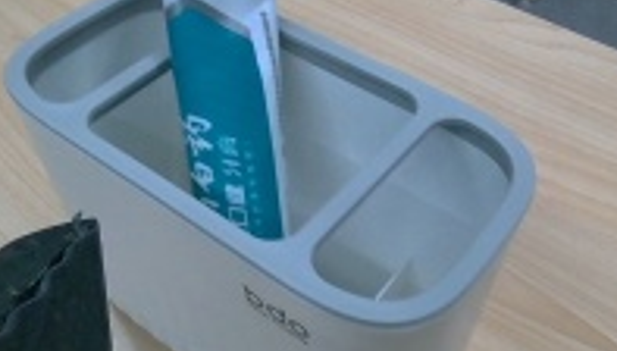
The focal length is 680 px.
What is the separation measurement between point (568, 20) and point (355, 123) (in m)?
1.413

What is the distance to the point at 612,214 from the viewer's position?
1.015 ft

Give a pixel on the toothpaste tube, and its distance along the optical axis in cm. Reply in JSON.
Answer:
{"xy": [214, 20], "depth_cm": 19.4}

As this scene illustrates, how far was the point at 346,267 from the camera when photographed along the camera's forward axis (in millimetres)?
267

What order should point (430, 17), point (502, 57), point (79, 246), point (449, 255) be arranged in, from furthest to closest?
point (430, 17) > point (502, 57) > point (449, 255) > point (79, 246)

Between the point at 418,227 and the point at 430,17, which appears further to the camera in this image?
the point at 430,17

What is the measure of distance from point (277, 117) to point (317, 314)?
0.080m

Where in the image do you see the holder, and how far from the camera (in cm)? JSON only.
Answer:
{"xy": [192, 255], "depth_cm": 17.9}

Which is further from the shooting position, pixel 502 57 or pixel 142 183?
pixel 502 57

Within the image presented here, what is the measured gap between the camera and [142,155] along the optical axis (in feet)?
0.711

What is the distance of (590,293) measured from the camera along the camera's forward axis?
0.280m

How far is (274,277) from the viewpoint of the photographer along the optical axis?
156 mm

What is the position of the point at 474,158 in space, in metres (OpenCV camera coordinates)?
(0.048, -0.005, 0.193)

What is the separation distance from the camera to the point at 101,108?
195 millimetres

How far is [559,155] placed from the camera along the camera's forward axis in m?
0.336

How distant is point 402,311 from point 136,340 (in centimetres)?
15.2

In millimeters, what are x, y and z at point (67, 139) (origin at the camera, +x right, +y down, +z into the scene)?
(-64, -9, 185)

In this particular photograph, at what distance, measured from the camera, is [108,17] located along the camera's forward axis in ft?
0.746

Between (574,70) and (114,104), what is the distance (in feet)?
0.915
